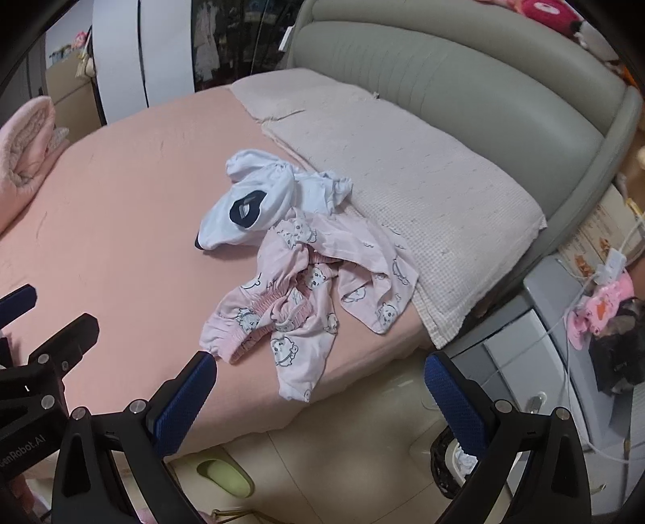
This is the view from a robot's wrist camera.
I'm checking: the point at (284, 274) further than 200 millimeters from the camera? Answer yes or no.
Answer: Yes
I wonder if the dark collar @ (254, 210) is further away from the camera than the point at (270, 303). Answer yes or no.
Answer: Yes
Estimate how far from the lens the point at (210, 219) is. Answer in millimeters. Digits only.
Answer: 362
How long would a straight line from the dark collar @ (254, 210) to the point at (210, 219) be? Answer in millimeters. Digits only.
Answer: 86
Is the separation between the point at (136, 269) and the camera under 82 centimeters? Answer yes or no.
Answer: Yes
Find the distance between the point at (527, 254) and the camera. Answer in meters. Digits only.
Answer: 0.485
